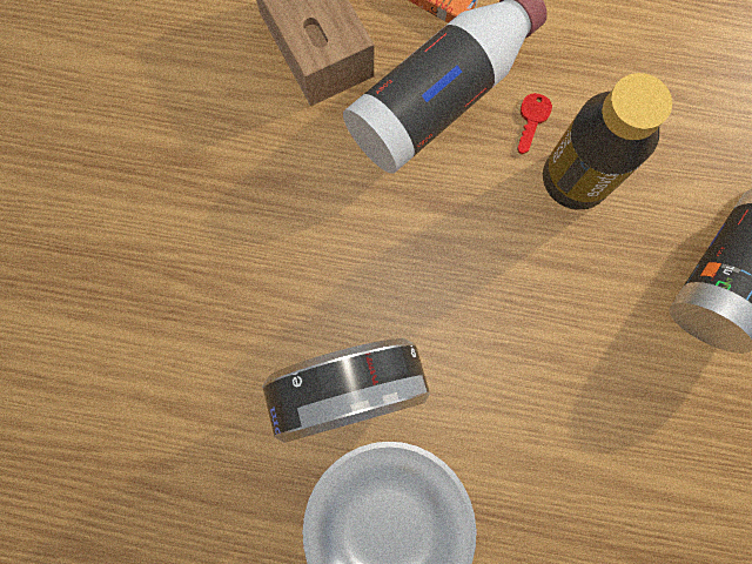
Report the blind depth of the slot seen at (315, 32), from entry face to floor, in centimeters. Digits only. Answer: 0.7
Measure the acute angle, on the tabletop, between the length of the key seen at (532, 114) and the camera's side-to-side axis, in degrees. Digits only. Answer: 70
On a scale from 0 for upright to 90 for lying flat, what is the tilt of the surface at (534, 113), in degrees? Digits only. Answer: 89
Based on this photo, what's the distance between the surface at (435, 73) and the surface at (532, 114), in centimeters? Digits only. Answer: 8.2
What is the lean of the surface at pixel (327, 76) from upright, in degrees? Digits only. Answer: 0
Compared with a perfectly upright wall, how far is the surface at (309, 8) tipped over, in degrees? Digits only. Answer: 90
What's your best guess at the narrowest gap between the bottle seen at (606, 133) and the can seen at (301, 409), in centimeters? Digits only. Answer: 13.6
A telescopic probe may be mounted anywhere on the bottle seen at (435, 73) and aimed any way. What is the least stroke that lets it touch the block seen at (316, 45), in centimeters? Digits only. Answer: 1.7
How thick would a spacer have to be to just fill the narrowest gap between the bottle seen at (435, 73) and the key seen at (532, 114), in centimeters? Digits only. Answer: 2.1
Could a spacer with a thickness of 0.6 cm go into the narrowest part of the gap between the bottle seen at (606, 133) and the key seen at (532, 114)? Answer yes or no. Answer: Yes.
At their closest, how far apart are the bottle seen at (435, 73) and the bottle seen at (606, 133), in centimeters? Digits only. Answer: 5.4
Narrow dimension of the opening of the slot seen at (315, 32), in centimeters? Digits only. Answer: 1.0
